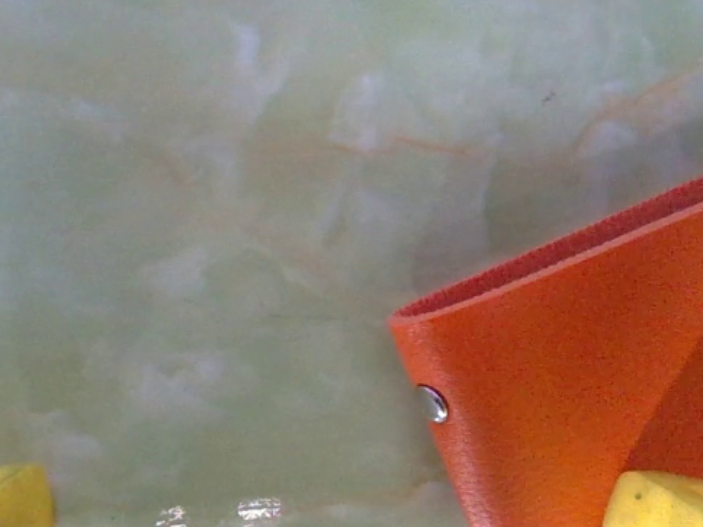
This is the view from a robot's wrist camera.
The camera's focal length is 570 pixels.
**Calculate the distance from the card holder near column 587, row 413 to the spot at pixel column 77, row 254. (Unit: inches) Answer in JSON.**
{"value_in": 3.2}

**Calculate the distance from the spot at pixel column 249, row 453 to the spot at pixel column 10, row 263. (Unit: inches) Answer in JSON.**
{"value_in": 1.9}

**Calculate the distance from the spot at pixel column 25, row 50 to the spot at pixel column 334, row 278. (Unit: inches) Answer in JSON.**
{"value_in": 2.3}

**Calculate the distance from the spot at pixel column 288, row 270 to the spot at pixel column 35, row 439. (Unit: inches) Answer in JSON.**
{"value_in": 2.0}

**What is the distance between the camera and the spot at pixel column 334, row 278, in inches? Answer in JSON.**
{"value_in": 3.6}

